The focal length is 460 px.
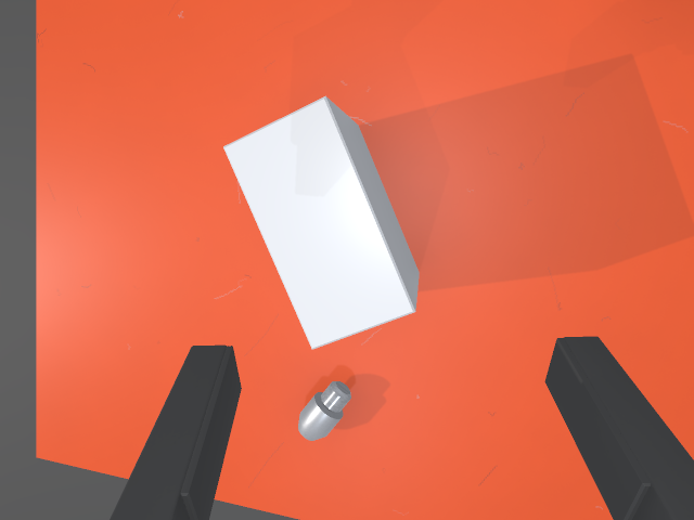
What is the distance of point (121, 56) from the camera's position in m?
0.263

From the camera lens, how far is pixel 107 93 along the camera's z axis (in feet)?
0.879

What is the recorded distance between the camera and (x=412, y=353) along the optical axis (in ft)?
0.857

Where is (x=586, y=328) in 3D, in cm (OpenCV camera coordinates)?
(12.6, 3.6, 24.3)

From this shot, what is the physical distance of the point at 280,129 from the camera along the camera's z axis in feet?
0.562

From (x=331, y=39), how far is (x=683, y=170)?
7.35 inches

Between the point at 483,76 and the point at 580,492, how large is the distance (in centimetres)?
23.1

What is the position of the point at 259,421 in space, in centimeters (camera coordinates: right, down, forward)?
(-5.4, 10.0, 28.4)

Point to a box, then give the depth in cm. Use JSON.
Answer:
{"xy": [326, 222], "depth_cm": 17.4}

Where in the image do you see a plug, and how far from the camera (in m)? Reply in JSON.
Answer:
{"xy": [323, 411], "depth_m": 0.255}

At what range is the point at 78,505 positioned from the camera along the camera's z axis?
318mm

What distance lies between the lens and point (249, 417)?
0.285 m

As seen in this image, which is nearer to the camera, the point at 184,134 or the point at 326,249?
the point at 326,249

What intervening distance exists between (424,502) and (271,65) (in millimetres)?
264

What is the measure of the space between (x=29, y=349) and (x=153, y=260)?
4.42 inches

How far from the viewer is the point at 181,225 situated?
0.273 metres

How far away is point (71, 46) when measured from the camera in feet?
0.877

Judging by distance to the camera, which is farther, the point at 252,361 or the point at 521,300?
the point at 252,361

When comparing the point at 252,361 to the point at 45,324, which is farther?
the point at 45,324
